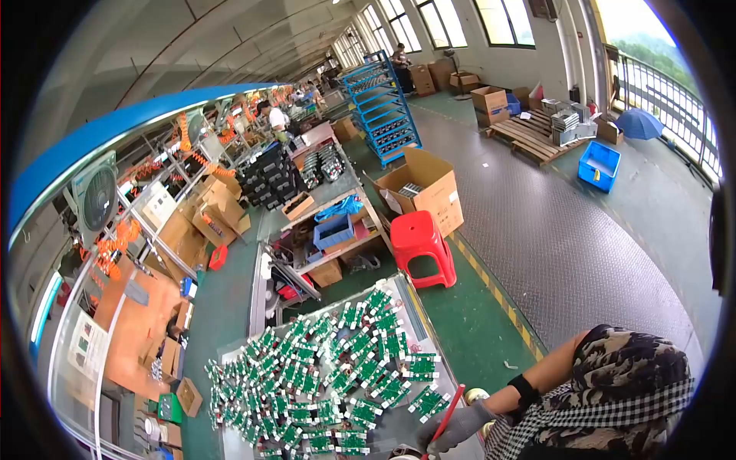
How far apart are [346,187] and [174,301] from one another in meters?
1.721

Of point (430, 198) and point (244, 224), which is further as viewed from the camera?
point (244, 224)

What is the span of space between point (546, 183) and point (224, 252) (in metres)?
3.011

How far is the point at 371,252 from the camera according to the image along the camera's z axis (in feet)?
6.280

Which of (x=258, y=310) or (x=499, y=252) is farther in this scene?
(x=499, y=252)

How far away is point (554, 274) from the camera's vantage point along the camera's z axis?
1.284 m

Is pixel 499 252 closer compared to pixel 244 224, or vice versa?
pixel 499 252

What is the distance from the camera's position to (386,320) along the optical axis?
721mm

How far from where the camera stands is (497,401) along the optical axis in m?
0.251

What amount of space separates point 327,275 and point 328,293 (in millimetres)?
218

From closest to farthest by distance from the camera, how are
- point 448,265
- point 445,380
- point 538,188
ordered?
point 445,380, point 448,265, point 538,188

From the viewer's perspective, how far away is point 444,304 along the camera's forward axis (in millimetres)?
1524

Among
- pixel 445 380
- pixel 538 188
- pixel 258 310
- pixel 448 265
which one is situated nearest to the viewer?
pixel 445 380

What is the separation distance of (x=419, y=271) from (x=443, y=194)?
1.987ft

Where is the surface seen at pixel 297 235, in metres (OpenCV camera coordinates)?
(-0.662, -0.012, 2.078)

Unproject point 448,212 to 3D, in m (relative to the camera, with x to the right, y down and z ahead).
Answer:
(0.615, -0.188, 1.769)

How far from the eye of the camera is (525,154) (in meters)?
2.253

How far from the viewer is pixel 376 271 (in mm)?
1979

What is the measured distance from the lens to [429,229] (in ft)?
4.580

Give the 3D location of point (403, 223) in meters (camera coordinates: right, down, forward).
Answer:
(0.210, -0.082, 1.452)

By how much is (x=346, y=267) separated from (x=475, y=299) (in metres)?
1.092

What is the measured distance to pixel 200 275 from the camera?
1567 millimetres

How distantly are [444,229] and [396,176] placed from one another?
737 mm
